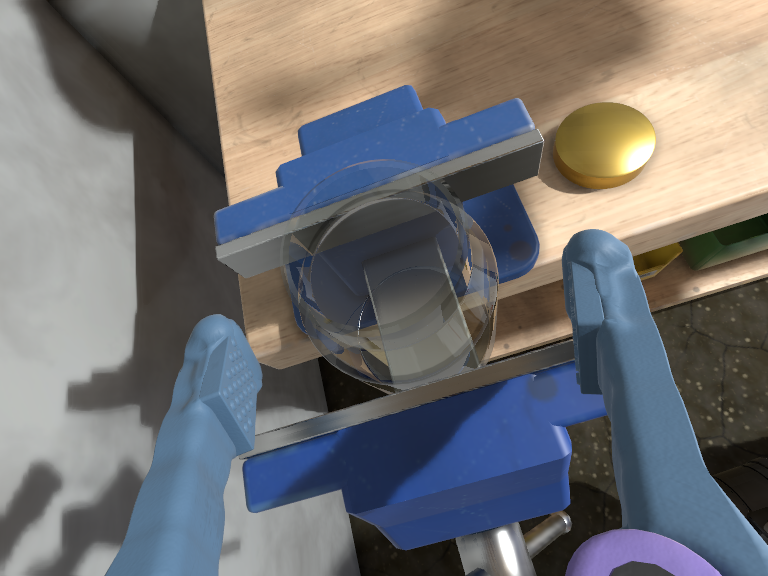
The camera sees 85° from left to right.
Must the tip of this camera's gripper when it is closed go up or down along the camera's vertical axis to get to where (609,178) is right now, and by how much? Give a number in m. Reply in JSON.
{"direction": "up", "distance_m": 0.078}

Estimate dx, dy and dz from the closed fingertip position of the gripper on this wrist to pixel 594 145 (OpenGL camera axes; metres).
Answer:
(0.135, 0.102, -0.143)

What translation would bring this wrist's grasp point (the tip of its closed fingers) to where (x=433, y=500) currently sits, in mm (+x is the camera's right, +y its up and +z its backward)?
(12, -62, -2)

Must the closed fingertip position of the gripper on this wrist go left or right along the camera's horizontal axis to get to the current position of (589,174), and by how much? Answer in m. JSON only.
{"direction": "right", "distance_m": 0.129}

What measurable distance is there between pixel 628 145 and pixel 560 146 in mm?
41

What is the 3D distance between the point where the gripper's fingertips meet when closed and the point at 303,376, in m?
0.989

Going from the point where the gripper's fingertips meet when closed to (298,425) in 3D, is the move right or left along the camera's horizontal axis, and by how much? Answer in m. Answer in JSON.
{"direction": "left", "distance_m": 0.034}

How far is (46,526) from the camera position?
1.226ft

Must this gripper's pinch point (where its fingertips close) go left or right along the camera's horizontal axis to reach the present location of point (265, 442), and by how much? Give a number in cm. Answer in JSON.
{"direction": "left", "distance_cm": 4.6}

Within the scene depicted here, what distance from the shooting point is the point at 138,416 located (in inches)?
20.26

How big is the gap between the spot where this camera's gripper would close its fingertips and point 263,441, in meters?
0.067

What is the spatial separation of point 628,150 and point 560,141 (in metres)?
0.042

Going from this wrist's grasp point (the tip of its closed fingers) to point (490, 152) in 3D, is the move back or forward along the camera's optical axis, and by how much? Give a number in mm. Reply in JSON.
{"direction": "forward", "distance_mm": 31}

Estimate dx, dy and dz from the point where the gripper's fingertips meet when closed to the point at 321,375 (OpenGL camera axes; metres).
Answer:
(-0.184, -0.244, -1.074)

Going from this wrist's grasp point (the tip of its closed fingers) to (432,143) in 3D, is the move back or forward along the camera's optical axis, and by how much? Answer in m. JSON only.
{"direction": "forward", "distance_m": 0.039}

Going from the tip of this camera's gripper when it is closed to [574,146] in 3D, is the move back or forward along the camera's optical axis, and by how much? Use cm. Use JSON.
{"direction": "forward", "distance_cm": 14.6}

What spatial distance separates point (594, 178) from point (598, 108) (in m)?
0.054

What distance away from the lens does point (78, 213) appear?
1.730ft

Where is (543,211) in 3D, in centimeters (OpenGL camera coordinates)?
(10.9, 5.2, -28.6)

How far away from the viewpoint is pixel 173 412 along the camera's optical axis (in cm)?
10.5
